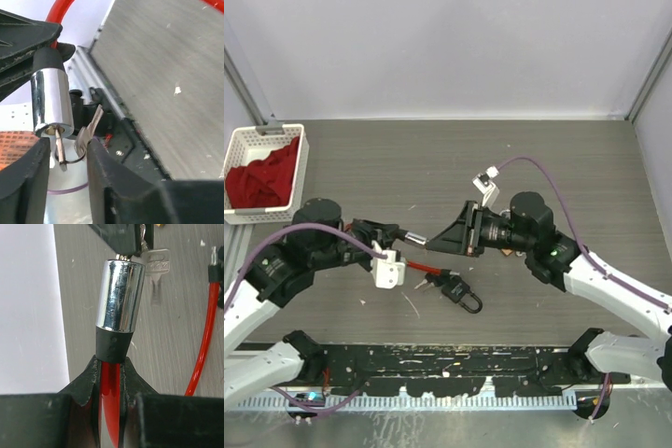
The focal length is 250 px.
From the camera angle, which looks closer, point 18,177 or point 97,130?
point 18,177

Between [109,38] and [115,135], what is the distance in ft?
0.801

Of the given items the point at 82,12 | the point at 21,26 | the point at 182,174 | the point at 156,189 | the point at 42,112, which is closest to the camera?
the point at 156,189

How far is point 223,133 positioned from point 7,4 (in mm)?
568

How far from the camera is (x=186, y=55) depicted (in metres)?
0.408

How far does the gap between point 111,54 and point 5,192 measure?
1.806 ft

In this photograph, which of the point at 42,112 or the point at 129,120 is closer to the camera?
the point at 42,112

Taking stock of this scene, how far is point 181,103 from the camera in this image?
403mm

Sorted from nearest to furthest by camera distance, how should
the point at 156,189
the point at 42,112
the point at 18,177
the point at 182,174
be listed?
the point at 156,189 < the point at 18,177 < the point at 42,112 < the point at 182,174

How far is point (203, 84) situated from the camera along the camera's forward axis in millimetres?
375

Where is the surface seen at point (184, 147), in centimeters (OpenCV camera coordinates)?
(10.4, 5.2, 38.6)

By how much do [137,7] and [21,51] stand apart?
1.392 feet

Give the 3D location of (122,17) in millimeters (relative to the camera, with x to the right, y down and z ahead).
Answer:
(21, -214, 575)

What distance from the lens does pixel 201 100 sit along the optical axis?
0.375 metres

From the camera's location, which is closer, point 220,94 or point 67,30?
point 220,94

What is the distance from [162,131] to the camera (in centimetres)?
42.6

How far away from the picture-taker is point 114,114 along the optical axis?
1.745 ft

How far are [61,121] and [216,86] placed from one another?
11.14 inches

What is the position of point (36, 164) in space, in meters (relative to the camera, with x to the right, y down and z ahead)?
(-0.030, 0.021, 0.094)

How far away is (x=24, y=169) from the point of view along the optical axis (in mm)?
88

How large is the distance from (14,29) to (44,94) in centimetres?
7.5

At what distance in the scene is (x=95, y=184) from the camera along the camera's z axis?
0.090 m

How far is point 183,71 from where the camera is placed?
1.338 ft
